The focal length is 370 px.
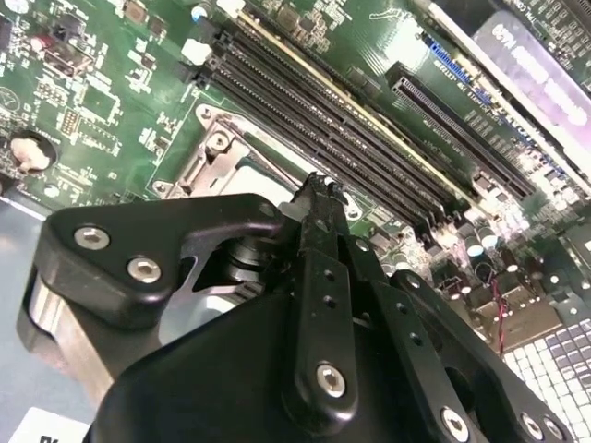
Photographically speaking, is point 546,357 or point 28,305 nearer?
point 28,305

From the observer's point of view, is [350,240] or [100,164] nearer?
[350,240]

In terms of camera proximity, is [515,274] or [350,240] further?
[515,274]

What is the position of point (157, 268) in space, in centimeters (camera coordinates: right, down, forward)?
(-2.7, 1.0, 7.2)

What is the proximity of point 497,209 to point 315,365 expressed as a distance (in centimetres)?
16.9

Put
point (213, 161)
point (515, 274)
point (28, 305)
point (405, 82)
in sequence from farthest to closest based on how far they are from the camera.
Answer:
point (515, 274) > point (213, 161) > point (405, 82) > point (28, 305)

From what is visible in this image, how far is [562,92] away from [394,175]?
0.099 metres

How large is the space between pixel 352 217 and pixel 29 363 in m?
0.178

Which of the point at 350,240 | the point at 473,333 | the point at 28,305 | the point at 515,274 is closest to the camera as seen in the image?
the point at 28,305

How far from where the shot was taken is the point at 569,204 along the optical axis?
18.8 cm

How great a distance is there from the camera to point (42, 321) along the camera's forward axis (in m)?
0.074

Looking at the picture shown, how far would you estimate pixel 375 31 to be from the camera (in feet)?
0.481

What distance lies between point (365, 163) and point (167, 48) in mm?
105

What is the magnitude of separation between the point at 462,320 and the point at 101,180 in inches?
7.71

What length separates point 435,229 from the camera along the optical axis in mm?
188

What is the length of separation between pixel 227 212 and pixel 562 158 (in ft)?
0.307

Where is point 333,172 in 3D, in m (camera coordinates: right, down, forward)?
(0.020, -0.024, 0.187)

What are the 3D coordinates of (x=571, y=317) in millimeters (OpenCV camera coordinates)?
(147, 52, 192)

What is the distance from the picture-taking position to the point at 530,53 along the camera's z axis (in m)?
0.084

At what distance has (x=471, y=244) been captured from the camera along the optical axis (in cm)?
20.3

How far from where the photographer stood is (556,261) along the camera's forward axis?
20.6 cm

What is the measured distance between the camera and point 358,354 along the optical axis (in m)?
0.080

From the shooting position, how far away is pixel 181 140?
18.7cm
